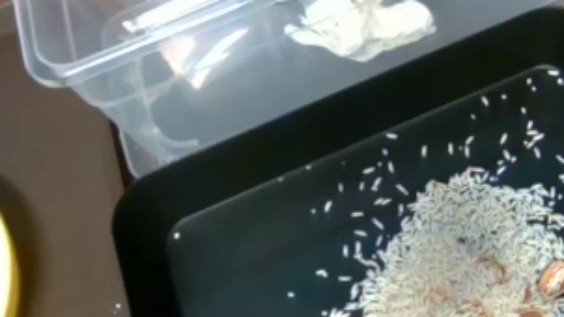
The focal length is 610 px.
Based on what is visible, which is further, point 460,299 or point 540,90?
point 540,90

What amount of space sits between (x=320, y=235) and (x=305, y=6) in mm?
119

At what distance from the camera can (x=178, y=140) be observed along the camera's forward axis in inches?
14.15

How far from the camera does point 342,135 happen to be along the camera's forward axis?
337 millimetres

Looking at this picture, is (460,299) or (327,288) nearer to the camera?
(460,299)

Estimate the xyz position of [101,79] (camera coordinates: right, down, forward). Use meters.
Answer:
(-0.080, -0.036, 0.299)

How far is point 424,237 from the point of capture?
0.303 meters

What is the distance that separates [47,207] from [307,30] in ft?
0.605

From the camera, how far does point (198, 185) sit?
13.34 inches

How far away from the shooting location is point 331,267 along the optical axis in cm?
31.1

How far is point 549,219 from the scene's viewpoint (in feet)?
0.943

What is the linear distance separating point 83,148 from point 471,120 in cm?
23.4

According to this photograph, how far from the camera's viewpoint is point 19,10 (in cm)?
30.8

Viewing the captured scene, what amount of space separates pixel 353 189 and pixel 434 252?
0.188ft

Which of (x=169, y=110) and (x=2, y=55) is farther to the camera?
(x=2, y=55)

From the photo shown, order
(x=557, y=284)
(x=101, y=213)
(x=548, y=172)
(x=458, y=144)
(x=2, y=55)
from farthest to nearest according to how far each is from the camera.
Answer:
(x=2, y=55) → (x=101, y=213) → (x=458, y=144) → (x=548, y=172) → (x=557, y=284)

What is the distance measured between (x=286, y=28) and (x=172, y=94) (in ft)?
0.222

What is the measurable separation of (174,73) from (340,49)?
0.311ft

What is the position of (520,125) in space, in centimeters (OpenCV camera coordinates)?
(13.0, -1.8, 31.6)

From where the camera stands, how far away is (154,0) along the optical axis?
405mm

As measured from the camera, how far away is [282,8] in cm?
30.5

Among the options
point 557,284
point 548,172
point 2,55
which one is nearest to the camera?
point 557,284

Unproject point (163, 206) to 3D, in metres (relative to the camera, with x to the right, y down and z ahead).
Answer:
(-0.061, 0.026, 0.340)
